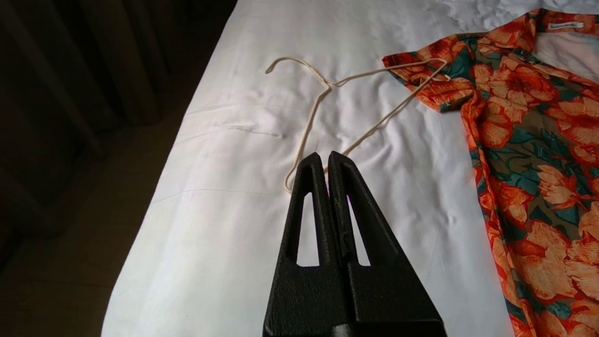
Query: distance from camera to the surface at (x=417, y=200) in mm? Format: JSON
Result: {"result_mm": 409}
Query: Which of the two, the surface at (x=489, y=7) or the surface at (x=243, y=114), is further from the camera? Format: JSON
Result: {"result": "surface at (x=489, y=7)"}
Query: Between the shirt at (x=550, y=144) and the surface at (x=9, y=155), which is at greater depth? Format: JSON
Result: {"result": "surface at (x=9, y=155)"}
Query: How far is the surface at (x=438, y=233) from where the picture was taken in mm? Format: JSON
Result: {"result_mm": 381}
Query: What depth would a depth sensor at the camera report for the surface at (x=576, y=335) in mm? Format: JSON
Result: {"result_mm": 303}
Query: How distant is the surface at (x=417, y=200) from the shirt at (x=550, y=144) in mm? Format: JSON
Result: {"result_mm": 231}
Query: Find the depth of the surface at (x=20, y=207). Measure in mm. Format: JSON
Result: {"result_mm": 698}
